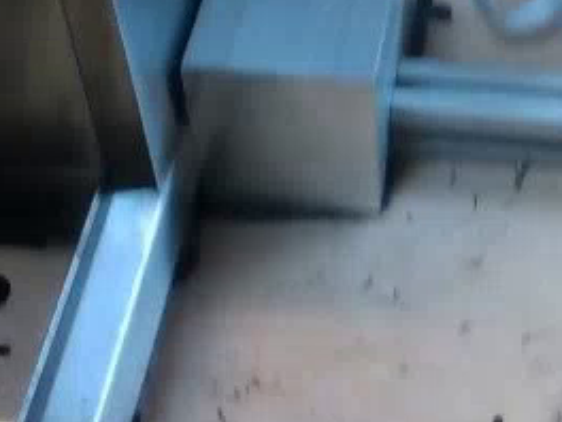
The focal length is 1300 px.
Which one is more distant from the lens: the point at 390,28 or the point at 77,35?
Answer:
the point at 390,28
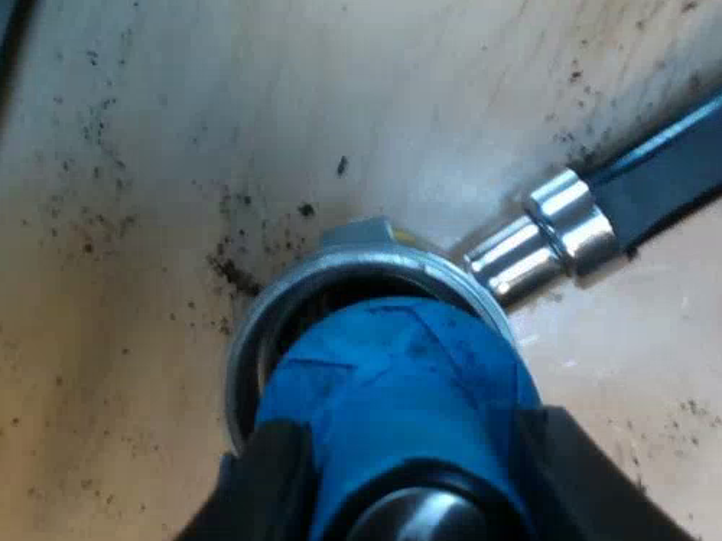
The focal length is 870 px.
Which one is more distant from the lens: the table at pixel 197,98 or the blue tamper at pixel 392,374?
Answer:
the table
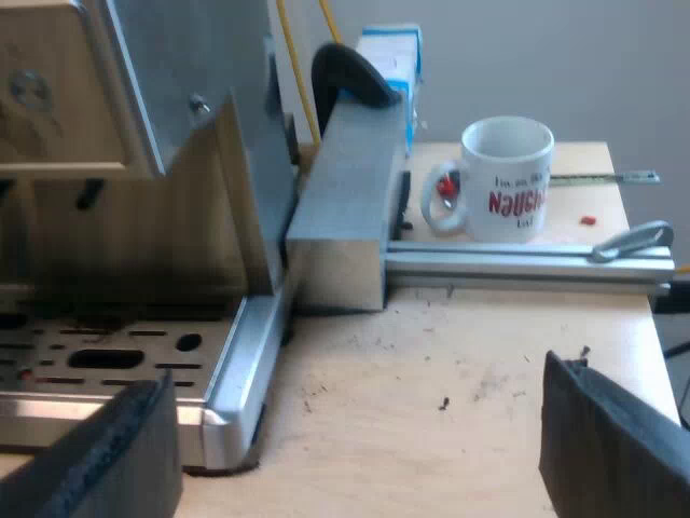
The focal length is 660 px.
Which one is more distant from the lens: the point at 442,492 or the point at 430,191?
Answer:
the point at 430,191
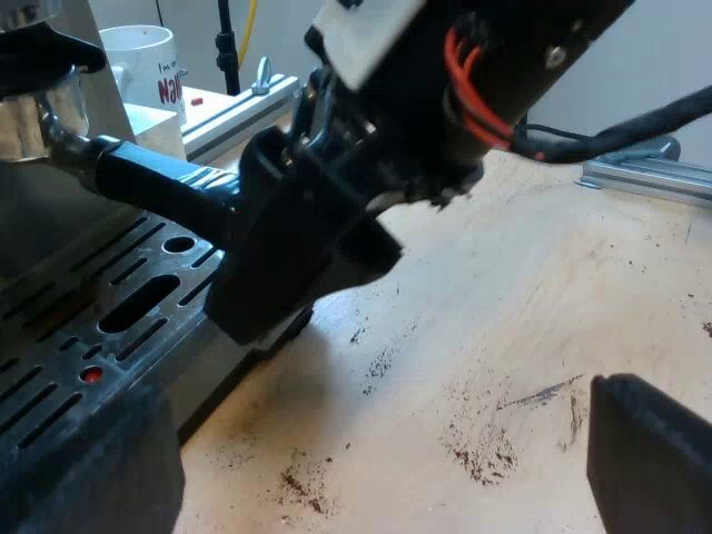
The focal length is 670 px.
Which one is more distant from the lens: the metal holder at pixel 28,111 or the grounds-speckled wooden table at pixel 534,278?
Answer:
the grounds-speckled wooden table
